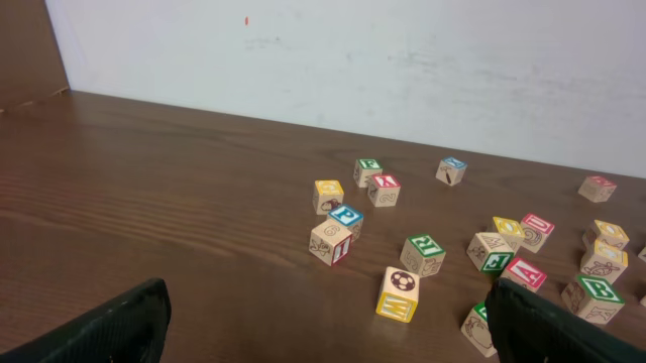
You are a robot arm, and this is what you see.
1. If the yellow-faced cube seen at <400, 283> slid a bit leftward in the camera's view, would the room between it and the gripper become larger or smaller?
Smaller.
2. From the camera's perspective, if the gripper moves sideways to knock the ball cube seen at <422, 252> aside, is the gripper side closest to the ball cube seen at <422, 252> its left or right?
Right.
3. Moving the ball cube seen at <422, 252> away from the photo's centre by pushing: which side is the pusher on, right or left?
Left.
